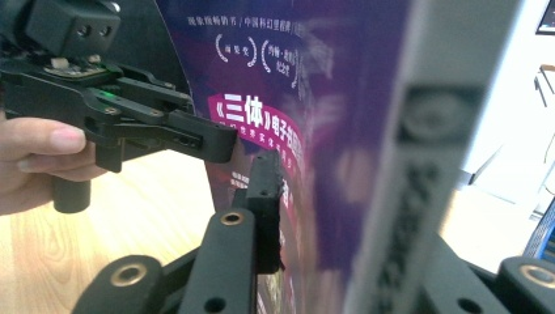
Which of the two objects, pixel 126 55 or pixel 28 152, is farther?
pixel 126 55

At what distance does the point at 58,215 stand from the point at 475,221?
1.868 ft

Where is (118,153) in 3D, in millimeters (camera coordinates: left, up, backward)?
(89, 2, -159)

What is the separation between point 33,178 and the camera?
18.2 cm

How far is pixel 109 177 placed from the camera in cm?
46.7

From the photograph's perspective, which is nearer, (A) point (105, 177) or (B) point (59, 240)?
(B) point (59, 240)

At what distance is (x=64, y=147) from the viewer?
14.3 centimetres

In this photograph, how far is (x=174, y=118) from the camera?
0.16 metres

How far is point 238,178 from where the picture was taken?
0.18 m

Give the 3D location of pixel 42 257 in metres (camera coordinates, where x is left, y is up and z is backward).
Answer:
(0.263, -0.113, -0.317)

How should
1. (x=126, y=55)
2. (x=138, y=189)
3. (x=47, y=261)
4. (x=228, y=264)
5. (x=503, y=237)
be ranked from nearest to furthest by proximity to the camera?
(x=228, y=264) < (x=47, y=261) < (x=503, y=237) < (x=138, y=189) < (x=126, y=55)

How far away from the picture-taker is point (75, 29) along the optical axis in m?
0.17

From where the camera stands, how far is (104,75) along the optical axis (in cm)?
18.6

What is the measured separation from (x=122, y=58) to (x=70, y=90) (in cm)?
107.9

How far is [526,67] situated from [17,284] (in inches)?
77.14

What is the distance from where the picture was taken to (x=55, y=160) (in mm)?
163

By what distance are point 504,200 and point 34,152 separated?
6.030 ft
